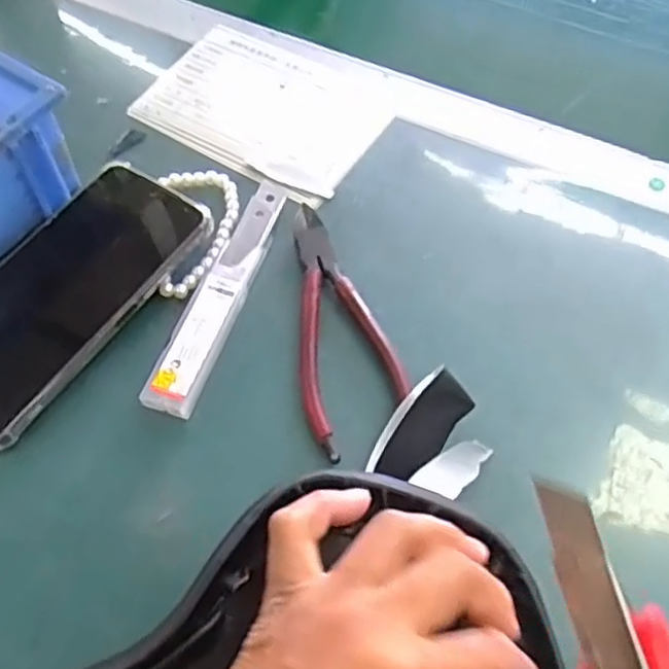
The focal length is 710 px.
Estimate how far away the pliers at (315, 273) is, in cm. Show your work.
Edges: (295, 218), (399, 404)
Actual size across the line of sight ≈ 11.4 cm
Size in pixels = √((399 − 295)² + (404 − 218)²) = 213 px
Depth = focal length × actual size ÷ size in pixels = 710 × 11.4 ÷ 213 = 38.0 cm
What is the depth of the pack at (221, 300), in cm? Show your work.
Edges: (274, 184), (161, 412)
Actual size across the line of sight ≈ 13.8 cm
Size in pixels = √((274 − 161)² + (412 − 184)²) = 254 px
Depth = focal length × actual size ÷ size in pixels = 710 × 13.8 ÷ 254 = 38.6 cm
